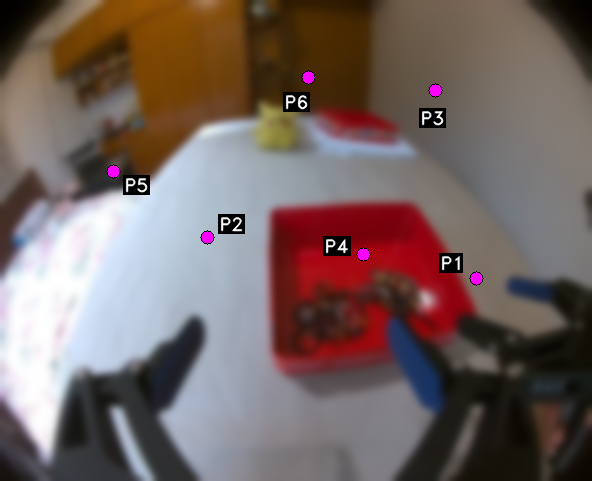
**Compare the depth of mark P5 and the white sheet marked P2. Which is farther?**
Mark P5

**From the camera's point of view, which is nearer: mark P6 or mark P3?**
Mark P3

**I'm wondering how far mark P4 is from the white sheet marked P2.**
Around 28.0 cm

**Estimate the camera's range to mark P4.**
Around 36.6 cm

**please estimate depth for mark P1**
Around 31.7 cm

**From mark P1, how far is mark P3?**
Around 151.1 cm

